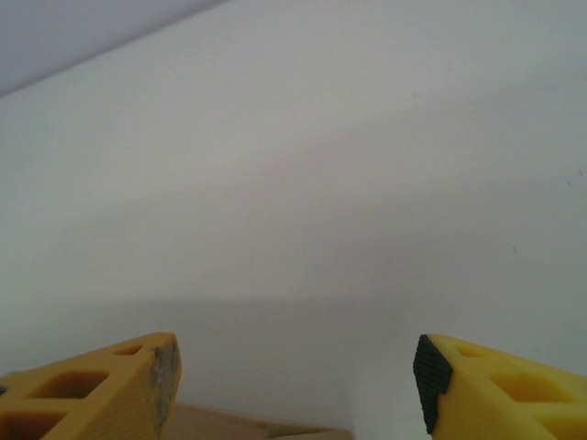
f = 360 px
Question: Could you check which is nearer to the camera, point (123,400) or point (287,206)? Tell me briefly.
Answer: Point (123,400), it seems.

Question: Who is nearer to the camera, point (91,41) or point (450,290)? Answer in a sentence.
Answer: I'd say point (450,290).

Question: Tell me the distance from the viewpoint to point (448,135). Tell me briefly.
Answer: Close to 26.0 cm.

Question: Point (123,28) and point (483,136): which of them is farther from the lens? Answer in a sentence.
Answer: Point (123,28) sits farther back.

